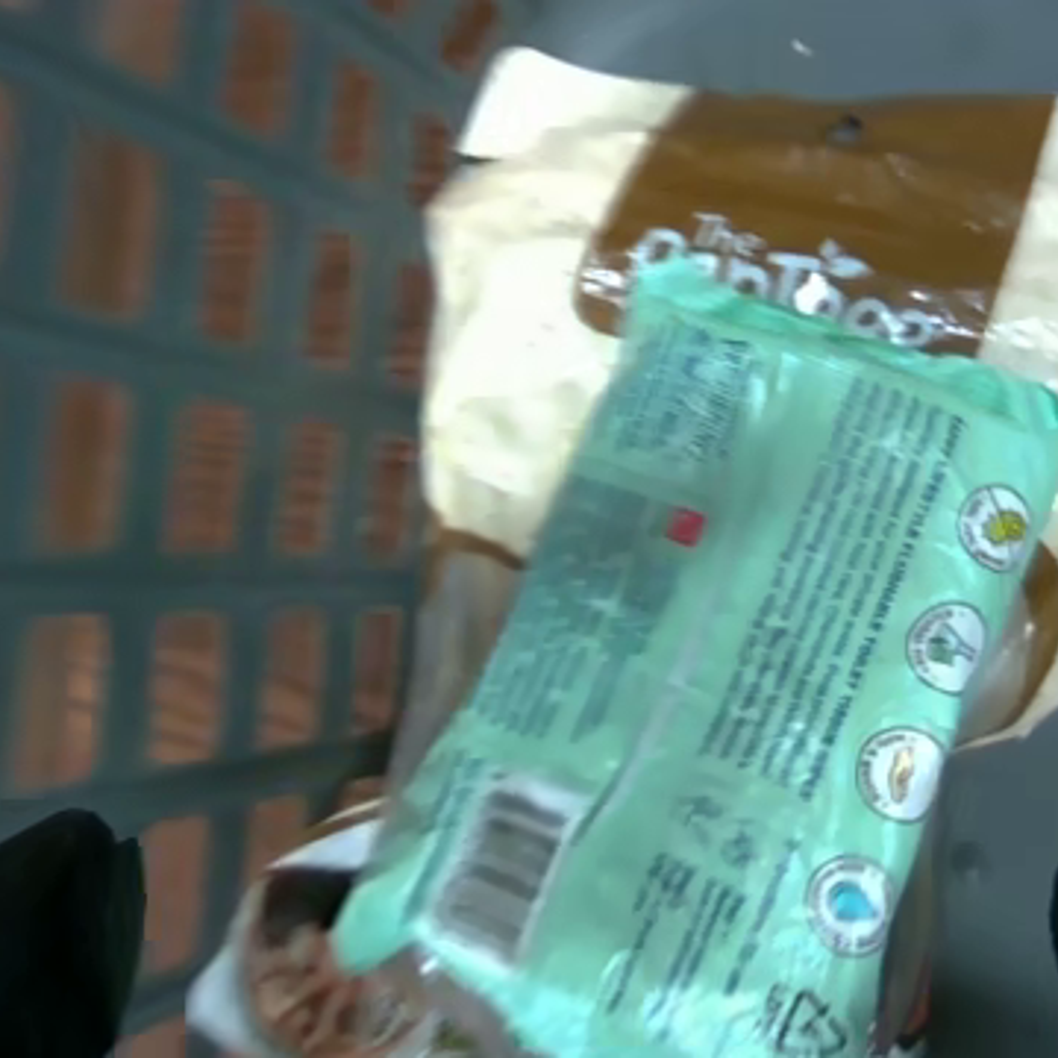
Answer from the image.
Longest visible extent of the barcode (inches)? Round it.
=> Approx. 1 in.
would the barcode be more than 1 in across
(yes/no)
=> No.
